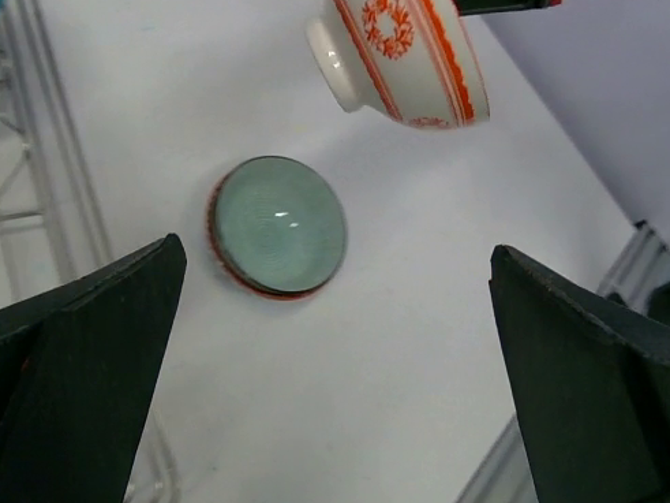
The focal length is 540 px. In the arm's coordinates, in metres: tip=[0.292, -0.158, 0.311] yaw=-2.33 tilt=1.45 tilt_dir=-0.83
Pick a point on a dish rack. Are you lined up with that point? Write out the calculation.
Dish rack: at (11, 213)
Going straight down, the gripper lands at: (138, 408)
Gap right in the image ≈ -0.116 m
Gap up in the image ≈ 0.120 m
Image right, in the arm's axes = (cos(yaw), sin(yaw)) = (cos(-2.33), sin(-2.33)) = (-0.688, -0.725)
Image up, in the arm's axes = (-sin(yaw), cos(yaw)) = (0.725, -0.688)
Move = gap right × image right + gap up × image up = -0.116 × (-0.688, -0.725) + 0.120 × (0.725, -0.688) = (0.167, 0.002) m
New position = tip + move = (0.292, -0.158) + (0.167, 0.002) = (0.459, -0.156) m
Length of the move = √(0.167² + 0.002²) = 0.167 m
Lined up (within 0.02 m)? 0.167 ≥ 0.02, so no
